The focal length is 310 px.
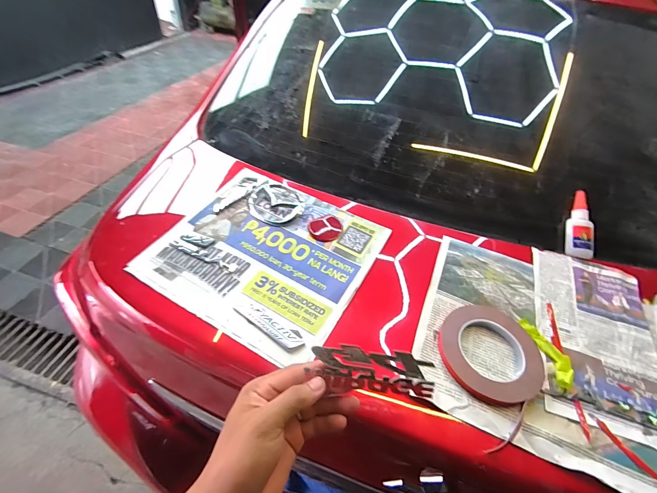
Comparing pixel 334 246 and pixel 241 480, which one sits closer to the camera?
pixel 241 480

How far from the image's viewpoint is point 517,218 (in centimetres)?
55.3

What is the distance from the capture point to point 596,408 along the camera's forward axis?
36.2cm

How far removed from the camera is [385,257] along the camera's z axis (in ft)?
1.60

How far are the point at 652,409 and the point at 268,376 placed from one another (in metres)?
0.46

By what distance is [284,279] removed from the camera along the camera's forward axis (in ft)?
1.49

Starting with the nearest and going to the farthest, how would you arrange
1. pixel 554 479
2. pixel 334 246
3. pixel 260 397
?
pixel 260 397, pixel 554 479, pixel 334 246

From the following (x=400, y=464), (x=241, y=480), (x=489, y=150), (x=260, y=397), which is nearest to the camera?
(x=241, y=480)

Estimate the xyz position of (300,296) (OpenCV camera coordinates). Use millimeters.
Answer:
(-40, 71, 439)

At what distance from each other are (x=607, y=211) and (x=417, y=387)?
0.51 m

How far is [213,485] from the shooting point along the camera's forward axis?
0.786 feet

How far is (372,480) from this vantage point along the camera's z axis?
15.93 inches

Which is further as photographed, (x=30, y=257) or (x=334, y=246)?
(x=30, y=257)

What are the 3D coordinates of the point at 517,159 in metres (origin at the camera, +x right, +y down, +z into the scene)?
(0.352, -0.161, 0.571)

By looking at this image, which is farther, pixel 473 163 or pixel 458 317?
pixel 473 163

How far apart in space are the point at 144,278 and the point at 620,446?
620mm

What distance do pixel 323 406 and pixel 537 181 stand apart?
0.54 metres

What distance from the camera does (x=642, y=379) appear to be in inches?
15.41

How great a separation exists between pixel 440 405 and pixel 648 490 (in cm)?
21.1

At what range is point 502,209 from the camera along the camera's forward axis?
0.56 metres

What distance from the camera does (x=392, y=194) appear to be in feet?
1.90

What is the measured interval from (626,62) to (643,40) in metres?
0.07

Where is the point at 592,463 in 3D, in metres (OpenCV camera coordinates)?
(0.282, 0.231, 0.326)
